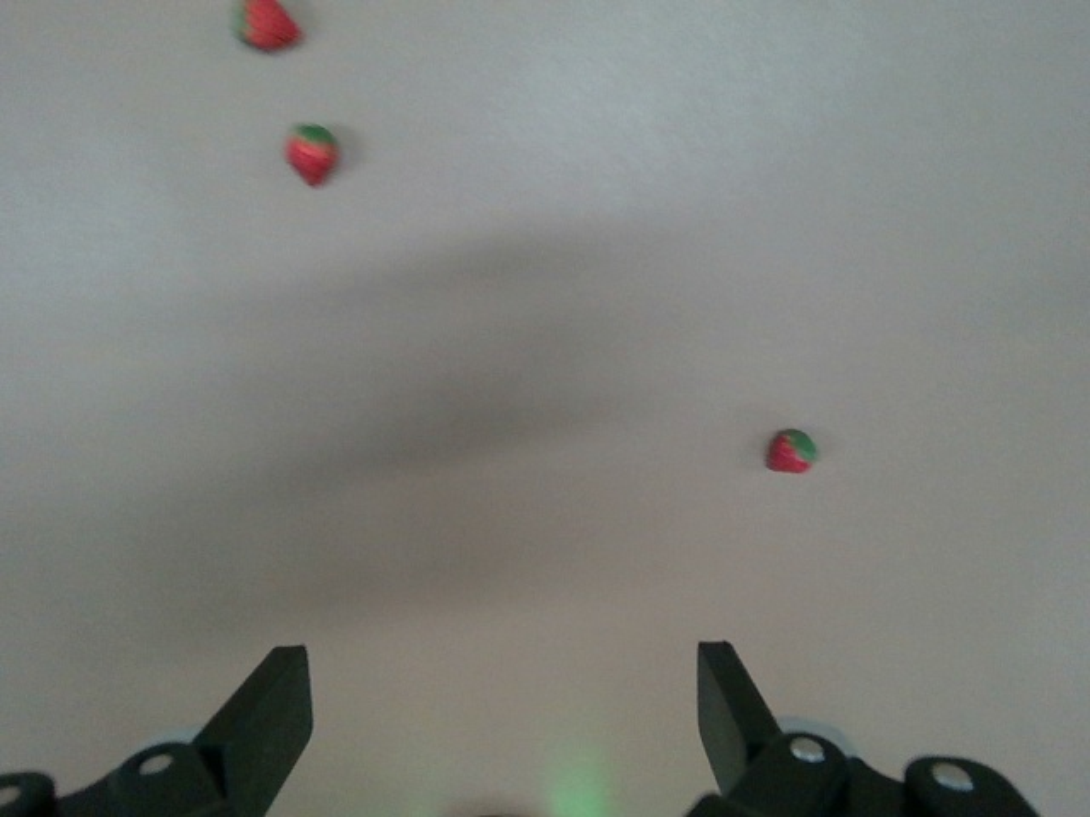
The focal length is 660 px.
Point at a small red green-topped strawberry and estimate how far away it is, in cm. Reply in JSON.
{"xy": [312, 152], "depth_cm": 42.6}
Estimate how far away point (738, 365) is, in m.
0.498
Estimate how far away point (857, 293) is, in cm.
47.9
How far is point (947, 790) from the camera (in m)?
0.092
